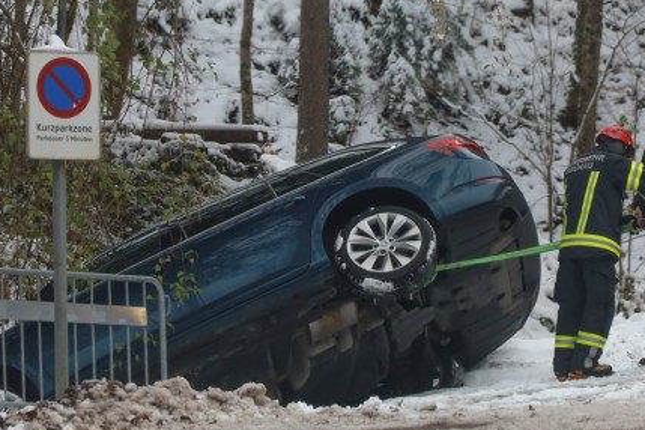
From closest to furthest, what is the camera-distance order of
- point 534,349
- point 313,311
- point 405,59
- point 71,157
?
point 71,157
point 313,311
point 534,349
point 405,59

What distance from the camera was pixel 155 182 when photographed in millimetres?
22344

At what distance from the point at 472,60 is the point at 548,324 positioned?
1629cm

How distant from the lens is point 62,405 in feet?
48.7

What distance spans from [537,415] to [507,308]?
4.38m

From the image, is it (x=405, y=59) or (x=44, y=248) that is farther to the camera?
(x=405, y=59)

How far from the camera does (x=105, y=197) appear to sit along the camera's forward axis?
22.3m

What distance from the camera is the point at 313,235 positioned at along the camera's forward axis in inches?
727

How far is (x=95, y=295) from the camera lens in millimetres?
18971

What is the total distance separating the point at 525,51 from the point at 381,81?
6.59 metres

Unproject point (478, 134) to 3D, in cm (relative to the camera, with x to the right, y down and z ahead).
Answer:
(277, -142, 4903)

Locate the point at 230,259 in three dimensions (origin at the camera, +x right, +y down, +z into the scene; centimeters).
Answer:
(-62, 30, 1870)

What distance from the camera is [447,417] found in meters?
15.4

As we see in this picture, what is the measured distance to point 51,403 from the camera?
1497 centimetres

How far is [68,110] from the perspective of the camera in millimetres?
14927

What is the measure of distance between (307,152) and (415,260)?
1070 centimetres

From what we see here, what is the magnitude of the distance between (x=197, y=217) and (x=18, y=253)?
2153 millimetres

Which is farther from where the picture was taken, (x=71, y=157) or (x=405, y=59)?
(x=405, y=59)

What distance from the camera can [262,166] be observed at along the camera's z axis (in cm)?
2860

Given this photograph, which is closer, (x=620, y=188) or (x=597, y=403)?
(x=597, y=403)

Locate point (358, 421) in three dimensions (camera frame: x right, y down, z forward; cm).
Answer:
(20, 112, 1503)

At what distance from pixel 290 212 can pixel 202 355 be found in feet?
3.73

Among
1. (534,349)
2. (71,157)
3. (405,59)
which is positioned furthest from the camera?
(405,59)
